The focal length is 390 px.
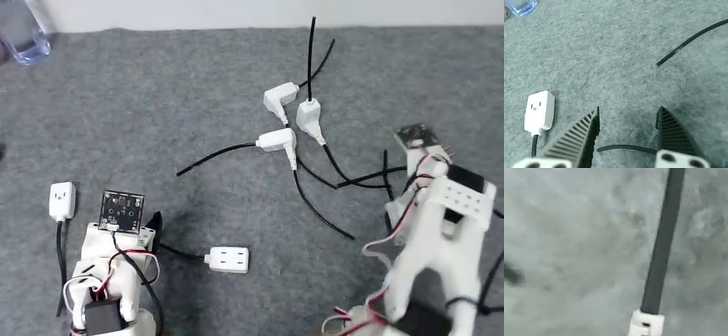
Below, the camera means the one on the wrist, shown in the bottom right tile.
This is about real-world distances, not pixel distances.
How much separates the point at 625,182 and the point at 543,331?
0.241 feet

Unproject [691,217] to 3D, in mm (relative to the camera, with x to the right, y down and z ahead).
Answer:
(30, -14, 153)

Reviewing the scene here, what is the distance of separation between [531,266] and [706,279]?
0.07m

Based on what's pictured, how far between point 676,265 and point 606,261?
29mm

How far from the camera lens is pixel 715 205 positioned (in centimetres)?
15.1

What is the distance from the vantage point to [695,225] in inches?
6.05

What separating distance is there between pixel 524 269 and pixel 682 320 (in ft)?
0.23

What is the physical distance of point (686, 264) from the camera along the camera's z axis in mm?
158

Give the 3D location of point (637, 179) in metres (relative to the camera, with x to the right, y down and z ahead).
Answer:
(0.008, -0.027, 0.151)

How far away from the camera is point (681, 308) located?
0.537ft

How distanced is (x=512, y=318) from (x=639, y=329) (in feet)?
0.24

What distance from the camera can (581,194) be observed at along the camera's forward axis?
154 mm

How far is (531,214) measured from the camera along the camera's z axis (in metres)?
0.16

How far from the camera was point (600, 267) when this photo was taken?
16.1 cm

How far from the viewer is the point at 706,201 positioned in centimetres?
15.1

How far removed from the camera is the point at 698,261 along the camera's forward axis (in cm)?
15.7

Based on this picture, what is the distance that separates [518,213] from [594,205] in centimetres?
3.0

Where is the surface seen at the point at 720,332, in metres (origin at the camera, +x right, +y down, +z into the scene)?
(0.046, 0.035, 0.165)
